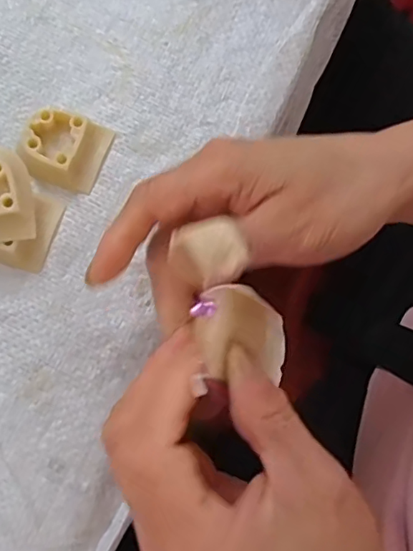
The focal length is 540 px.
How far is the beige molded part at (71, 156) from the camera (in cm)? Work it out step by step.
Opposite edges: (23, 132), (101, 166)
Actual size ~ 4.3 cm
Size in the image = sqrt((101 - 23)**2 + (166 - 132)**2) = 85 px
Distance = focal length * actual size / size in the image = 540 * 4.3 / 85 = 27.3 cm
